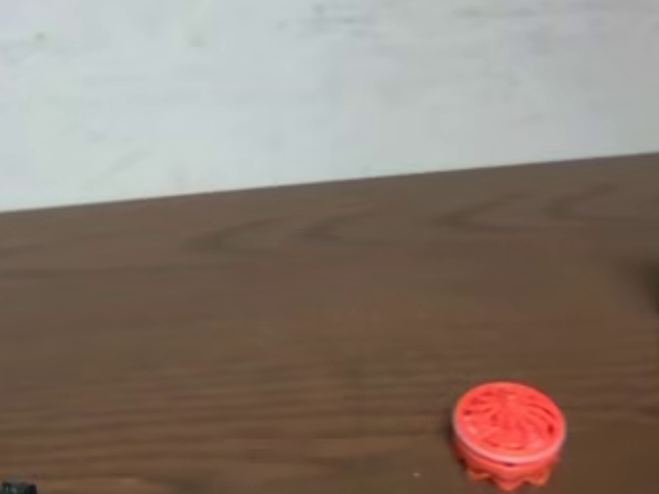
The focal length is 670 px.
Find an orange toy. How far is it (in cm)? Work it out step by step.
Position in the image: (509, 423)
Edge pixels: (454, 417), (559, 452)
Size in pixels = sqrt((559 - 454)^2 + (452 - 417)^2) = 111 px
Real size ≈ 5.0 cm
Distance from the camera = focal length * real size / size in pixels = 670 * 5.0 / 111 = 30.2 cm
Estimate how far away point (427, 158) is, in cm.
60.8
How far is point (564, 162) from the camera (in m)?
0.629
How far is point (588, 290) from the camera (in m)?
0.443
